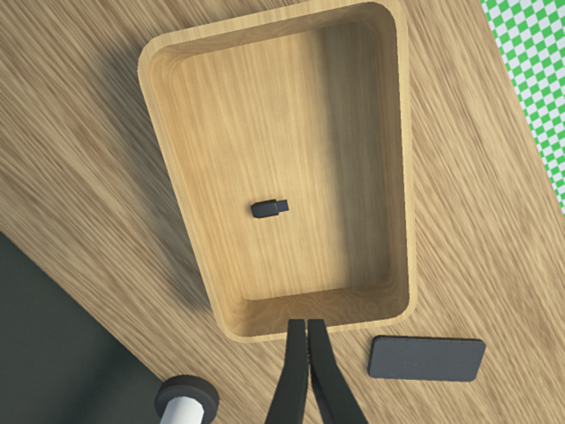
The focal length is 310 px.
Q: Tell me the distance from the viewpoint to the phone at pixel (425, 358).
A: 403 millimeters.
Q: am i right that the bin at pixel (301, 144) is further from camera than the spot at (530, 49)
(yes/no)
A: No.
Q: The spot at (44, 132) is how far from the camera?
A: 319 millimeters.
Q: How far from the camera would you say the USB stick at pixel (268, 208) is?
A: 330 millimeters.
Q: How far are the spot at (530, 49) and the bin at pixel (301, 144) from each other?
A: 1035 millimeters.
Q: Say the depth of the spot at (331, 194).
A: 332 millimeters.
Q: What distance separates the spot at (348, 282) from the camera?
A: 371 millimeters.
